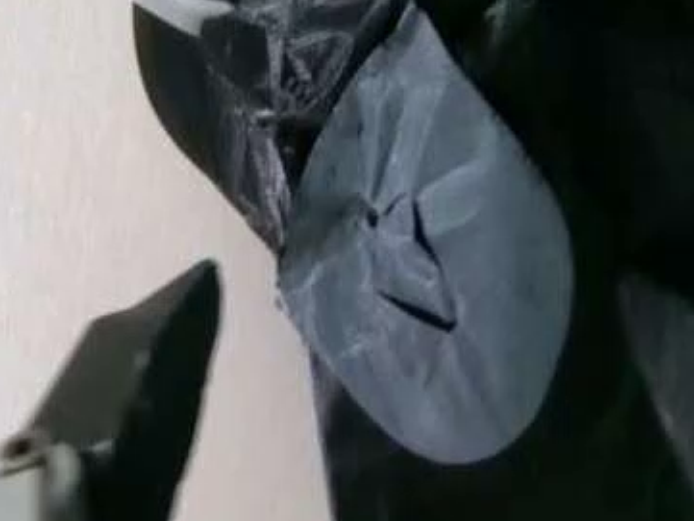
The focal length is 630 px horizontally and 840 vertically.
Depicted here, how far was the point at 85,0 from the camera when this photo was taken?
19.5cm

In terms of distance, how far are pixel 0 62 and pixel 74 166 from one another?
3.6 cm

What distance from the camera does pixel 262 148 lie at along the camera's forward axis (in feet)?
0.436

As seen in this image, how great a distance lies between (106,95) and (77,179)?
0.037 meters

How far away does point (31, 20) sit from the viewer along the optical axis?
0.207 meters

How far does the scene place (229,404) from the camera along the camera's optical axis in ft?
0.836

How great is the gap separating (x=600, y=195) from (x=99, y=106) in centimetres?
16.2

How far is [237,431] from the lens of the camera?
261 millimetres

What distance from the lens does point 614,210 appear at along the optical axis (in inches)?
5.30

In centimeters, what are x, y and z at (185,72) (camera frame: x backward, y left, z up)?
(-14.3, 3.7, 3.2)

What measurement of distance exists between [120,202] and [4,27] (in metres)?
0.057

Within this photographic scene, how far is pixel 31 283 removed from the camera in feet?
0.906

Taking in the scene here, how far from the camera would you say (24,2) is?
20.5 cm

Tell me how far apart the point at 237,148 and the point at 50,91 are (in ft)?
0.380

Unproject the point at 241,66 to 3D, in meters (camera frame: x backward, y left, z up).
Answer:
(-0.133, 0.023, 0.031)

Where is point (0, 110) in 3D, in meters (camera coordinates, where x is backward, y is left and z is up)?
(-0.233, 0.129, 0.042)

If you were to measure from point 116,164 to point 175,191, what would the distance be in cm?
2.4

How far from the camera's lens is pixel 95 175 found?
22.8 centimetres
